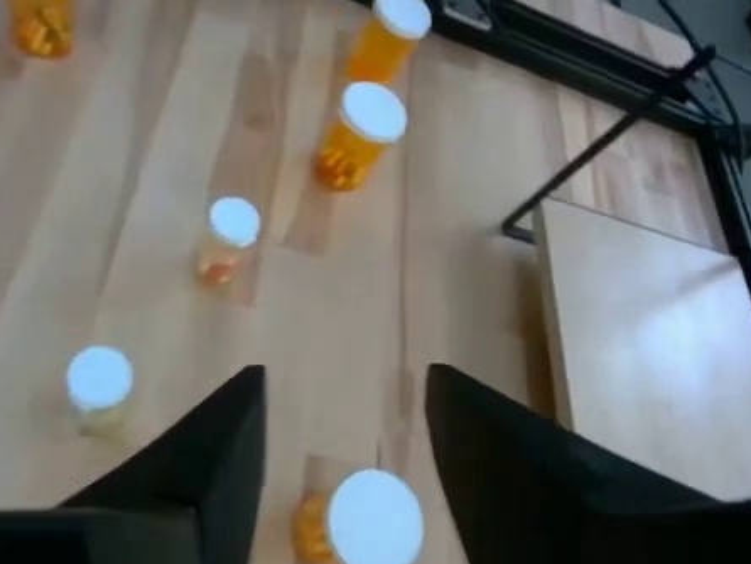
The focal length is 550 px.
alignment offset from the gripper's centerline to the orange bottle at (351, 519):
right: 8 mm; down: 116 mm
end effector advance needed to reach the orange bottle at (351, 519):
92 mm
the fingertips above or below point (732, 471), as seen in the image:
above
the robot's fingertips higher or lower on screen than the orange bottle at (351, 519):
higher
